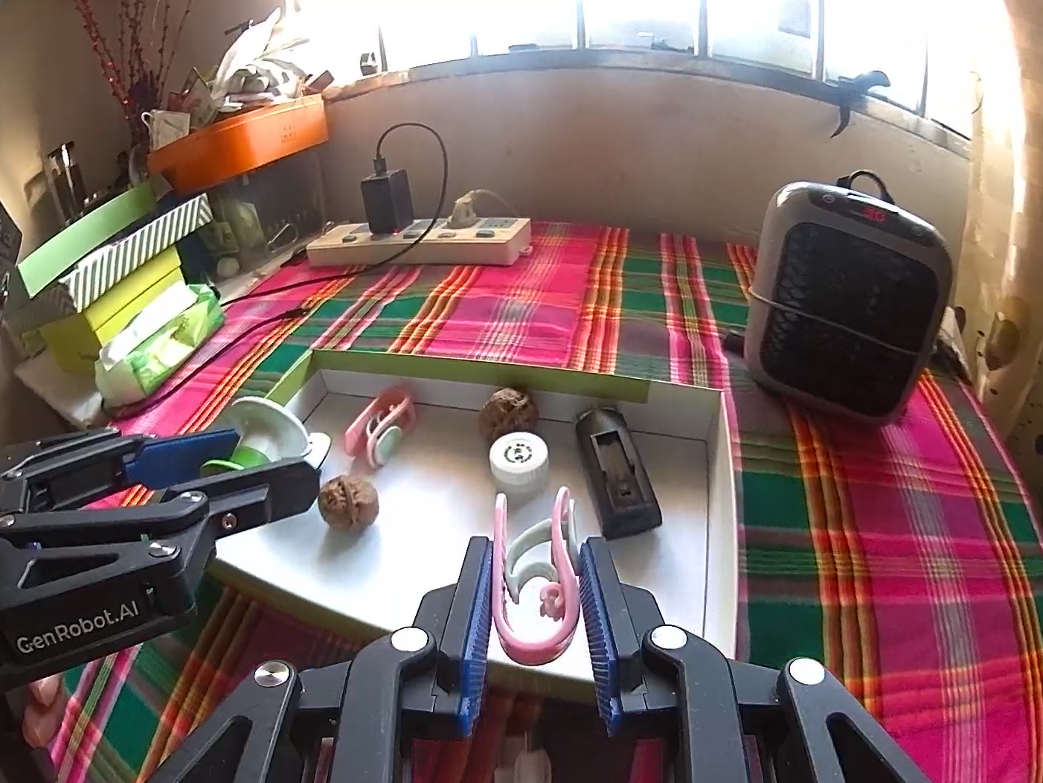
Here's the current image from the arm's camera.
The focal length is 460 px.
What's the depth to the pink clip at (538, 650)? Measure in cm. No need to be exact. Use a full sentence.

The distance between the lens and the pink clip at (538, 650) is 10 centimetres.

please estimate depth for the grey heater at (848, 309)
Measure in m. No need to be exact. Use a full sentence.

The distance between the lens and the grey heater at (848, 309) is 0.20 metres.

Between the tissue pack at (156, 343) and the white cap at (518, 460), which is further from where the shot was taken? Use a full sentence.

Of the white cap at (518, 460) and the tissue pack at (156, 343), the more remote from the camera is the tissue pack.

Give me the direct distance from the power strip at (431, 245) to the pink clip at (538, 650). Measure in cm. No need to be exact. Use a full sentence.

A string stretched from the power strip at (431, 245) to the pink clip at (538, 650) would measure 41 centimetres.

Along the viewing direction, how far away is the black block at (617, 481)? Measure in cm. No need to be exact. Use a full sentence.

The black block at (617, 481) lies at roughly 19 centimetres from the camera.

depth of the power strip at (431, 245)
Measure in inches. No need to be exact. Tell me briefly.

The depth of the power strip at (431, 245) is 16 inches.

